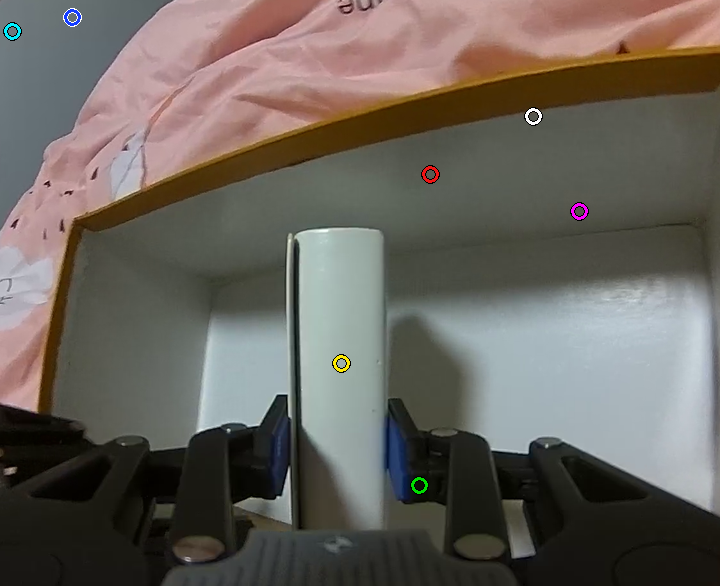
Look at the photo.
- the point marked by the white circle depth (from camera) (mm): 128
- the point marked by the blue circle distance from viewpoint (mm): 1194
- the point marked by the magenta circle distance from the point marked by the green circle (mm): 135
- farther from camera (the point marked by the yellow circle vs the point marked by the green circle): point marked by the yellow circle
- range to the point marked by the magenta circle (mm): 179
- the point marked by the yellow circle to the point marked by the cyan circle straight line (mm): 1619
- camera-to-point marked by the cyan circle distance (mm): 1021
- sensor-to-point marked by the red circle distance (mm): 166
